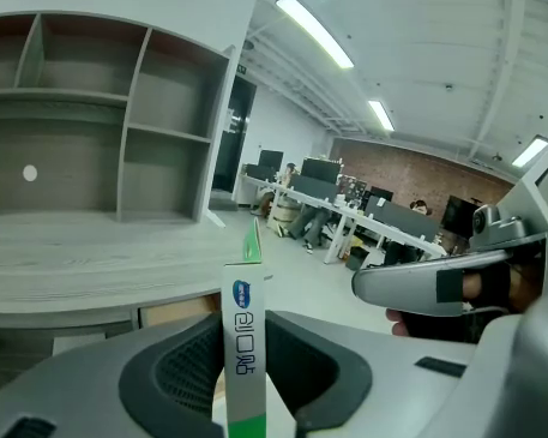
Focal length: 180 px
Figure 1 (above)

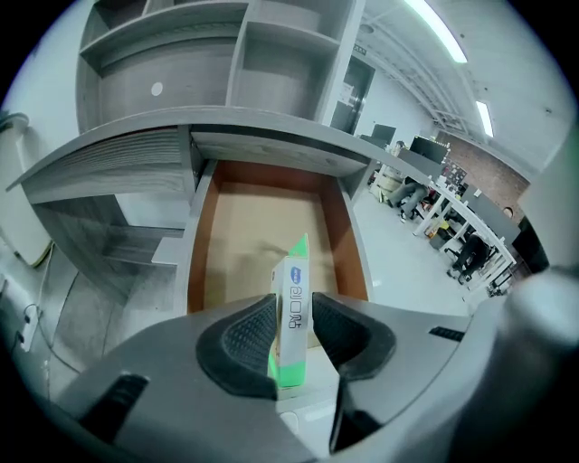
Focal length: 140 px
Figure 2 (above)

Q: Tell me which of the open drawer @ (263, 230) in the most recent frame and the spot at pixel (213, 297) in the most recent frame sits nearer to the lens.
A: Comparing the open drawer @ (263, 230) in the most recent frame and the spot at pixel (213, 297) in the most recent frame, the smaller distance from the camera belongs to the spot at pixel (213, 297) in the most recent frame.
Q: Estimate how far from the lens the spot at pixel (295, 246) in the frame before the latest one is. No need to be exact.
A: Measured from the camera, the spot at pixel (295, 246) in the frame before the latest one is 9 ft away.
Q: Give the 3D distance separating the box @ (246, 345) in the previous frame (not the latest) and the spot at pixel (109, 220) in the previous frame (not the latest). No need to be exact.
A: Taking depth into account, the box @ (246, 345) in the previous frame (not the latest) and the spot at pixel (109, 220) in the previous frame (not the latest) are 2 ft apart.
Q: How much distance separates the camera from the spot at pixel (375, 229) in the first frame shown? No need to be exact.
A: The spot at pixel (375, 229) in the first frame shown has a depth from the camera of 6 ft.
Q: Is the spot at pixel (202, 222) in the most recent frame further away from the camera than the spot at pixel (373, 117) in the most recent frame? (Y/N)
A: N
